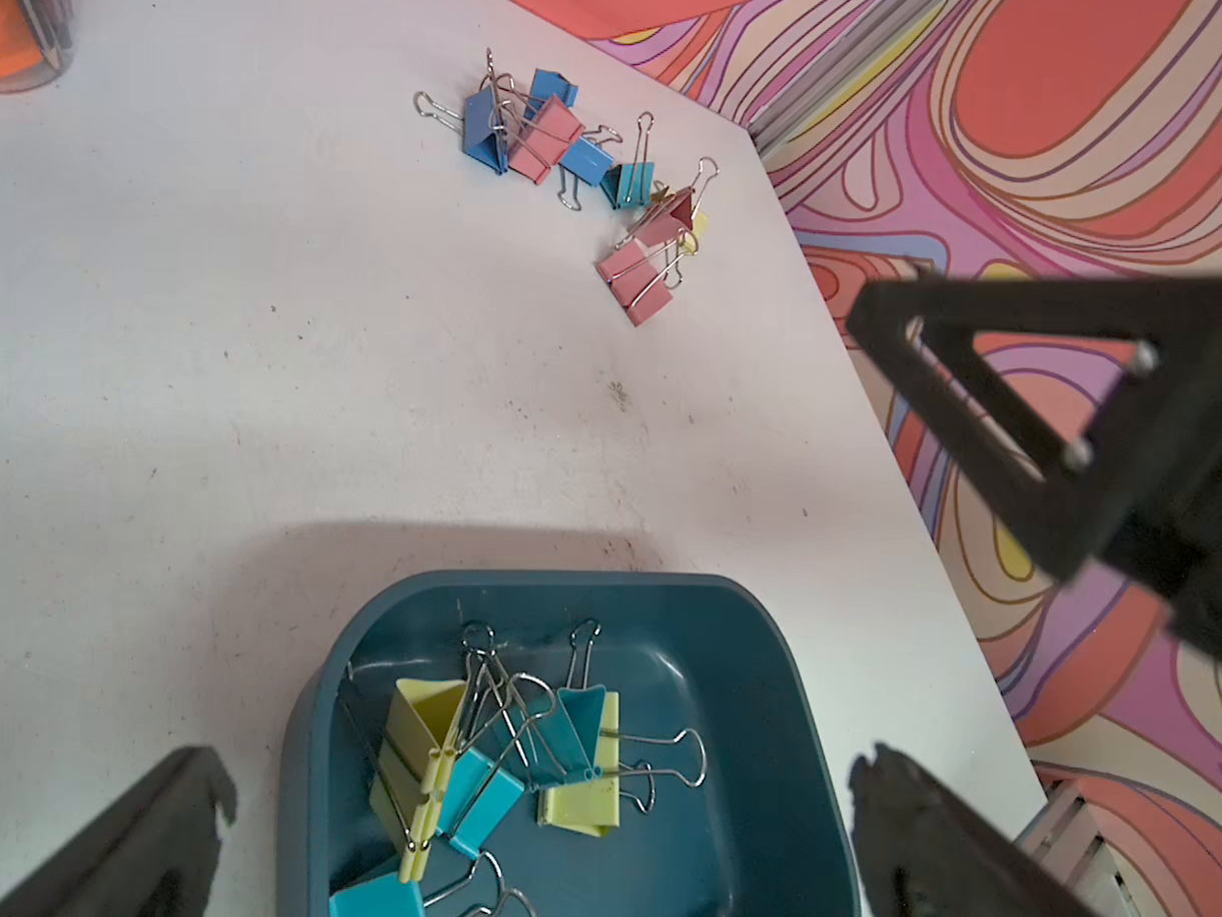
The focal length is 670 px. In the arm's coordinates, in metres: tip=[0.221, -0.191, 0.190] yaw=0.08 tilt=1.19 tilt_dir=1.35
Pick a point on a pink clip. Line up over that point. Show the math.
Pink clip: at (551, 129)
Spot straight below the gripper: (198, 861)
Error right in the image: about 0.111 m
Error up in the image: about 0.403 m
Image right, in the arm's axes = (cos(yaw), sin(yaw)) = (cos(0.08), sin(0.08)) = (0.997, 0.080)
Image up, in the arm's axes = (-sin(yaw), cos(yaw)) = (-0.080, 0.997)
Move = error right * image right + error up * image up = 0.111 * (0.997, 0.080) + 0.403 * (-0.080, 0.997) = (0.078, 0.411) m
New position = tip + move = (0.221, -0.191) + (0.078, 0.411) = (0.299, 0.220) m
Distance to move = sqrt(0.078^2 + 0.411^2) = 0.418 m
Lined up to begin with (within 0.02 m)? 0.418 >= 0.02, so no
